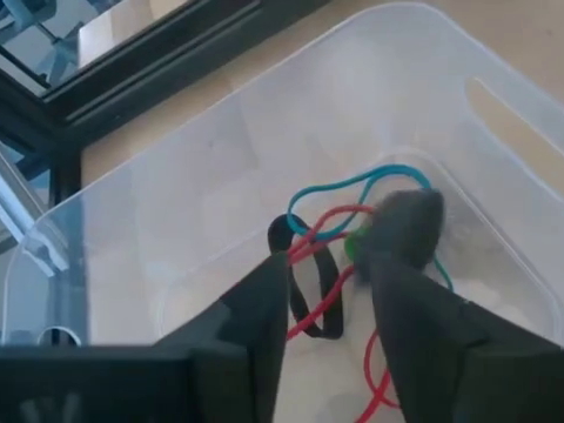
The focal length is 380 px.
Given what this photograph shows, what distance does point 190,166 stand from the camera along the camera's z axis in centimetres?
26.0

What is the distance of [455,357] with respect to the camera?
6.2 cm

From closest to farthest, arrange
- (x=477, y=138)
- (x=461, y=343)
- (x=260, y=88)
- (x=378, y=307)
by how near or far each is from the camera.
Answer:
(x=461, y=343), (x=378, y=307), (x=477, y=138), (x=260, y=88)

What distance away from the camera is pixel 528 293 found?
0.499 ft

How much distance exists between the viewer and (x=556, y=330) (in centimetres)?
14.3

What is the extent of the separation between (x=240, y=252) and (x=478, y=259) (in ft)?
0.40

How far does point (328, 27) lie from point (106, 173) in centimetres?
19.6

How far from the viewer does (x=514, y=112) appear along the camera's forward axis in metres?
0.19

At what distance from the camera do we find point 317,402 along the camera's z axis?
16.5 centimetres

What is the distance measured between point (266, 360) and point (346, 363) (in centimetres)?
11.2

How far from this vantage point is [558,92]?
0.604 feet

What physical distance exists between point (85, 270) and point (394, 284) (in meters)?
0.23

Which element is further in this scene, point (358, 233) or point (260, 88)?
point (260, 88)

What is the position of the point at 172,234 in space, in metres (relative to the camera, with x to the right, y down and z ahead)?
(-0.068, 0.014, 0.241)

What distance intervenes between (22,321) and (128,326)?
86 mm

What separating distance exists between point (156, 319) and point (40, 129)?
0.608 feet

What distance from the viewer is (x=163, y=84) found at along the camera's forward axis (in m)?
0.30

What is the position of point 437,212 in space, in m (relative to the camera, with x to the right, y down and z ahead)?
(0.071, 0.000, 0.172)

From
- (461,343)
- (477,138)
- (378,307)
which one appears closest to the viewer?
(461,343)

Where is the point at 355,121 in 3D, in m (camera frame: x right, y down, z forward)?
(0.044, -0.053, 0.224)

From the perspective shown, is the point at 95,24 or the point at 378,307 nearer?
the point at 378,307

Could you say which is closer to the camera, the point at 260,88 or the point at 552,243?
the point at 552,243

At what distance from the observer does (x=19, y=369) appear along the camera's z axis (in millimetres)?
34
